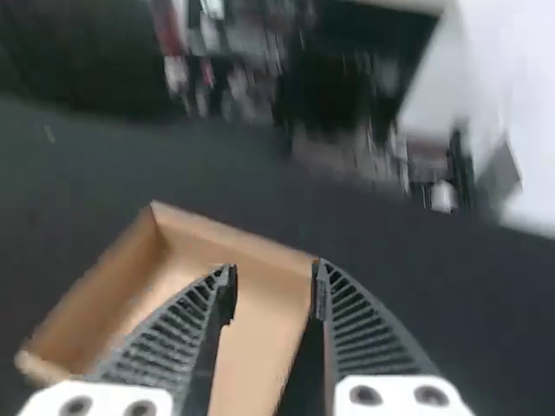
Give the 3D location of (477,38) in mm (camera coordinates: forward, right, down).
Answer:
(1192, 620, -499)

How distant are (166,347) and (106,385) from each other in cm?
1.6

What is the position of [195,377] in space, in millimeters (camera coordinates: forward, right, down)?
(86, -17, 38)

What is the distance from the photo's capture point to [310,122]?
1504mm

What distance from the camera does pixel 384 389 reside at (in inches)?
3.03

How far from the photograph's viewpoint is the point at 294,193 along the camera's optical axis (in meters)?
0.447

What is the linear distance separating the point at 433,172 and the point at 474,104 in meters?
0.260

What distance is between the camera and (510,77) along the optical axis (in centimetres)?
111.3

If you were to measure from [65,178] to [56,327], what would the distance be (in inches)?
8.12

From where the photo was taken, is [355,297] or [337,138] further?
[337,138]

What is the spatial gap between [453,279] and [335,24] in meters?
1.079

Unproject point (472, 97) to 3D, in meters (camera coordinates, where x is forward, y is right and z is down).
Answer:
(1.312, 0.664, -0.353)

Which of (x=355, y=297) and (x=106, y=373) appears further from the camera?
(x=355, y=297)

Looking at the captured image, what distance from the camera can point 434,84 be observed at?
53.14 inches

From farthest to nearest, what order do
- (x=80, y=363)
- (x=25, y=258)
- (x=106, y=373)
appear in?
(x=25, y=258), (x=80, y=363), (x=106, y=373)

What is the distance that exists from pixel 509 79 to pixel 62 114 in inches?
45.26

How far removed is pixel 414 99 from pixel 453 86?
0.130 m

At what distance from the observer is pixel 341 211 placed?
43.6cm

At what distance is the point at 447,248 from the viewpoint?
414mm

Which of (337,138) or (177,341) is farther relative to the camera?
(337,138)

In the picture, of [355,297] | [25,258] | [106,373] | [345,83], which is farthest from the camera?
[345,83]

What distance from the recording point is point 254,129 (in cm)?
112.0

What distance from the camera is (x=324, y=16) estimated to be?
1.238 meters
